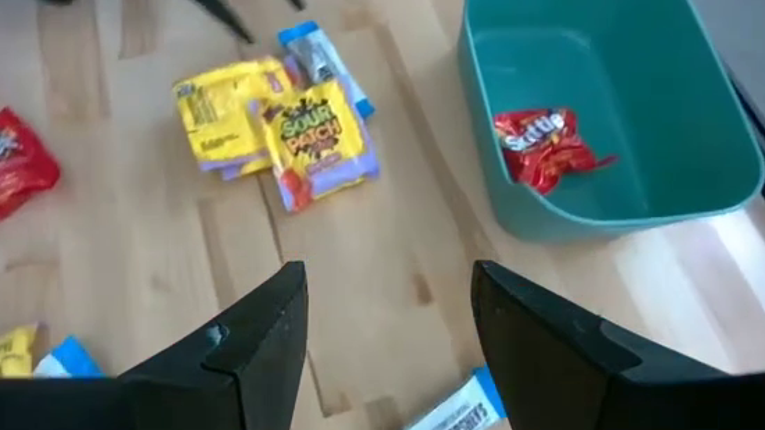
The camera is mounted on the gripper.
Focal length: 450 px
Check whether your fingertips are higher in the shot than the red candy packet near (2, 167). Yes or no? No.
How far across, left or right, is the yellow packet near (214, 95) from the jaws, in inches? 4.3 in to the left.
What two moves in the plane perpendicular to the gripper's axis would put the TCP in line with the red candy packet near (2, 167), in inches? 9.4 in to the left / 0.8 in down.
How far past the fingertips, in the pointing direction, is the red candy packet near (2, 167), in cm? 18.1 cm.
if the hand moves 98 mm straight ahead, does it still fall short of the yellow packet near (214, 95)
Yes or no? Yes.
